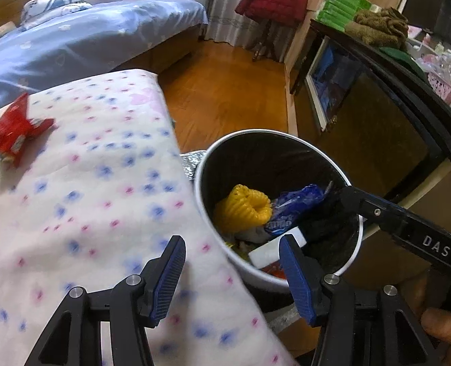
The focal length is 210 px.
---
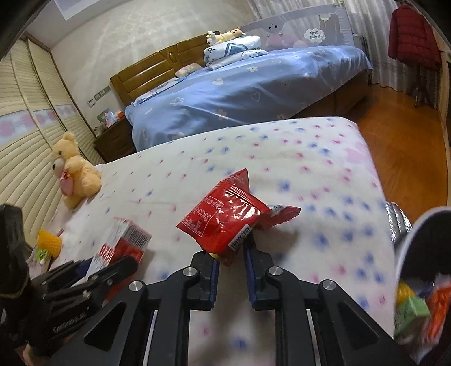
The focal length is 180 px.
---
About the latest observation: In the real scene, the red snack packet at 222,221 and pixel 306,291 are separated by 5.9 cm, point to point.
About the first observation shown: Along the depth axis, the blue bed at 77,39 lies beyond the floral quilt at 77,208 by 28.1 cm.
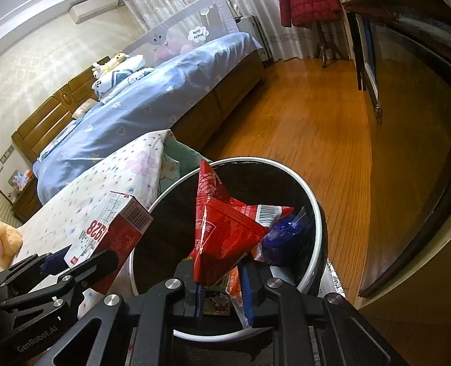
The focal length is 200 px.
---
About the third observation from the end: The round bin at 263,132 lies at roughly 27.5 cm from the camera.
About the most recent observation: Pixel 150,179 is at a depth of 29.8 cm.
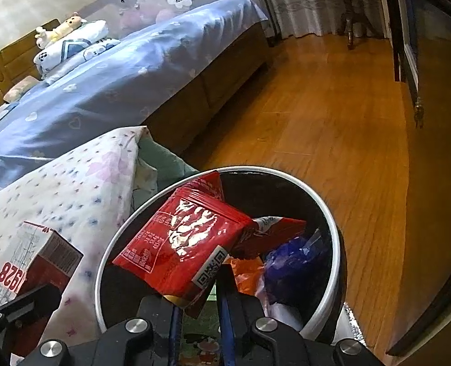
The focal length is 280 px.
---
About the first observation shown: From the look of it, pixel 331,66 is 78.2 cm from the camera.
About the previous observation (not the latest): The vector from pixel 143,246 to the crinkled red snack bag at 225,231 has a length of 16.5 cm.
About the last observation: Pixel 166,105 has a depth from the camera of 102.2 cm.
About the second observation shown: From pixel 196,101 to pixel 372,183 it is 50.1 cm.
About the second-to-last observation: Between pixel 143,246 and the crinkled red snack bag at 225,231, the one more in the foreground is the crinkled red snack bag at 225,231.
